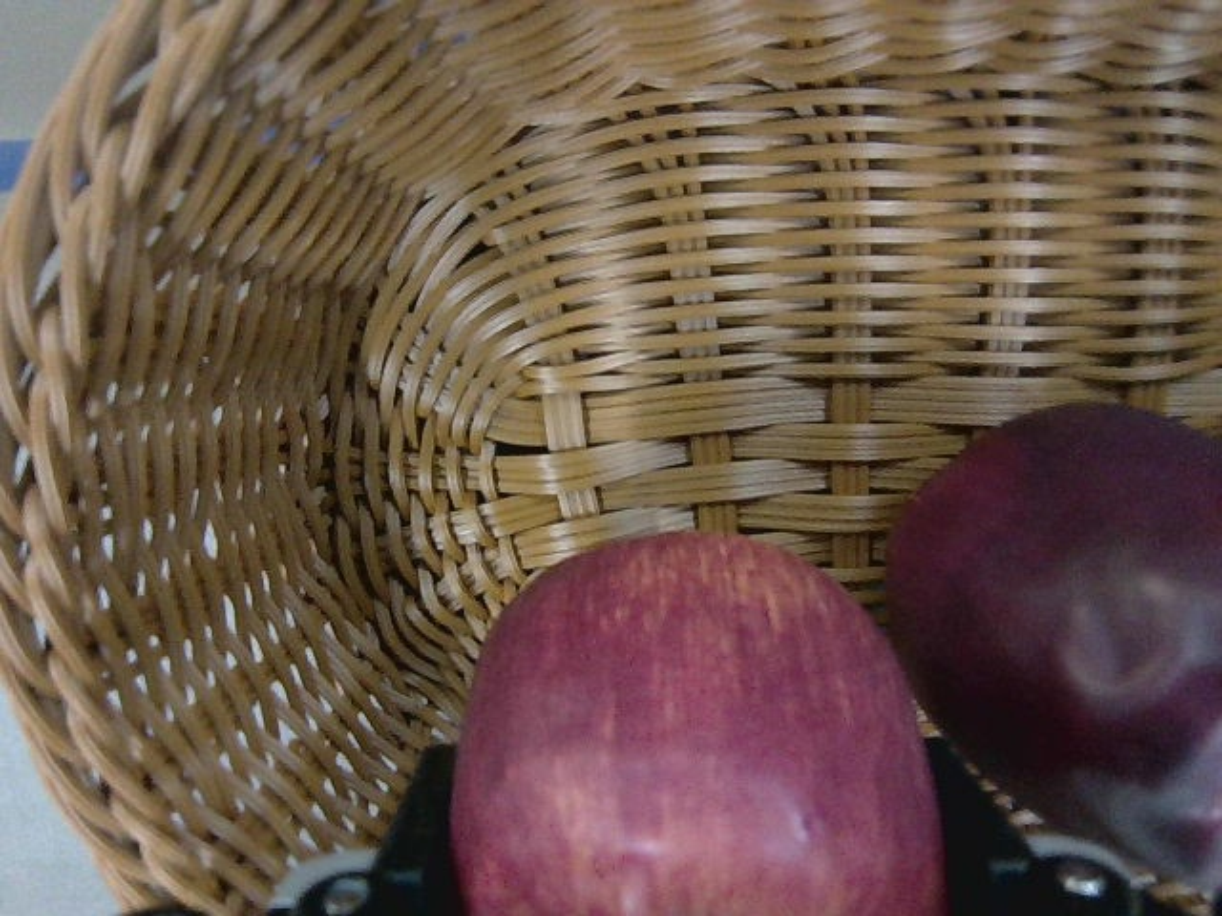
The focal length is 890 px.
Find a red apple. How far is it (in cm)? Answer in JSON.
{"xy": [690, 743], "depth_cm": 12.4}
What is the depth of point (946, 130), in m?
0.184
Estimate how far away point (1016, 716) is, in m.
0.146
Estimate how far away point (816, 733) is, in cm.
12.4
